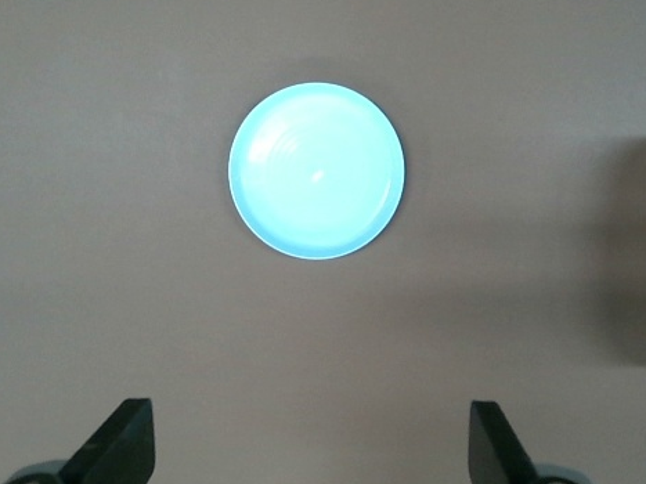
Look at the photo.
| the spot at pixel (x=432, y=416) depth value | 61.1 cm |
| measured depth of the spot at pixel (x=266, y=168) | 58.1 cm |
| the spot at pixel (x=522, y=158) depth estimate | 57.1 cm |
| depth to the spot at pixel (x=103, y=383) | 62.5 cm |
| distance the spot at pixel (x=588, y=346) to the spot at pixel (x=103, y=383) | 55.3 cm |
| distance between the spot at pixel (x=266, y=168) and the spot at pixel (x=432, y=416) | 33.7 cm |
| the spot at pixel (x=323, y=343) camera depth | 60.7 cm |
